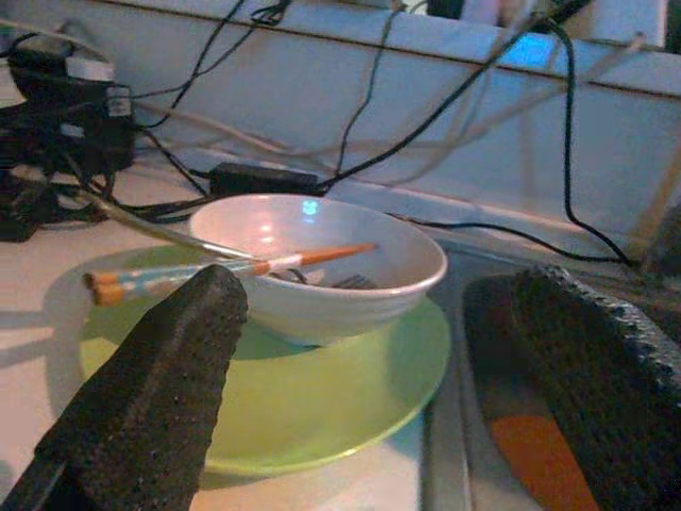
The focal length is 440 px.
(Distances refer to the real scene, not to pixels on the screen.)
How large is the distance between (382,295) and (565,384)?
0.140 metres

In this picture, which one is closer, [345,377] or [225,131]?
[345,377]

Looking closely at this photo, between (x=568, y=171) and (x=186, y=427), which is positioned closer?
(x=186, y=427)

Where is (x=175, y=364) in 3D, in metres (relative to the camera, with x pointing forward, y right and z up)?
(0.068, -0.027, -0.017)

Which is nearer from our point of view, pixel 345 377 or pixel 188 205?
pixel 345 377

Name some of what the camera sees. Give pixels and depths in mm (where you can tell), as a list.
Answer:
- green plate (318, 394): 237 mm
- white bowl (318, 262)

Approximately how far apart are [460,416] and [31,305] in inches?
10.83

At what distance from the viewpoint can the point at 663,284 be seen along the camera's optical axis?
1.618ft

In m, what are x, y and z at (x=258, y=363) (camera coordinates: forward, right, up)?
(0.252, -0.050, -0.063)

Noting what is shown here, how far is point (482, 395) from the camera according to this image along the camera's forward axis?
273 millimetres

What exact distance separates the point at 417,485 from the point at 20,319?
0.814 feet

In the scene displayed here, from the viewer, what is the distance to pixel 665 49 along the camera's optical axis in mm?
431

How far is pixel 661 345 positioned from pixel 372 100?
0.475 meters

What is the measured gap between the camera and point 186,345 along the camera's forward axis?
0.072m

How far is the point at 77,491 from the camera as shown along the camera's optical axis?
5.3 centimetres

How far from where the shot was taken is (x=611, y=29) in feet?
1.367

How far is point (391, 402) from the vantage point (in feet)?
0.771

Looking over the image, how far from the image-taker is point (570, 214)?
0.452 meters
